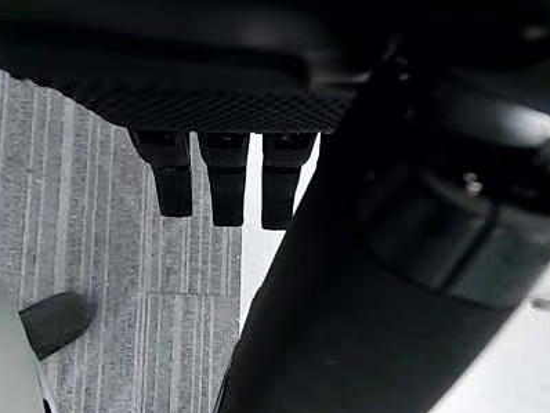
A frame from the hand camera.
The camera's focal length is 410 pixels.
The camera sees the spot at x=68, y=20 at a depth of 1.8 inches.
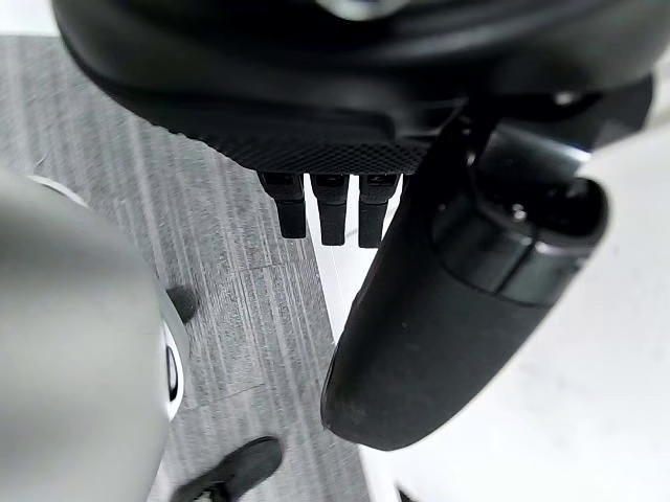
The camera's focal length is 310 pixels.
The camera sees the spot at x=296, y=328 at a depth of 24.6 inches.
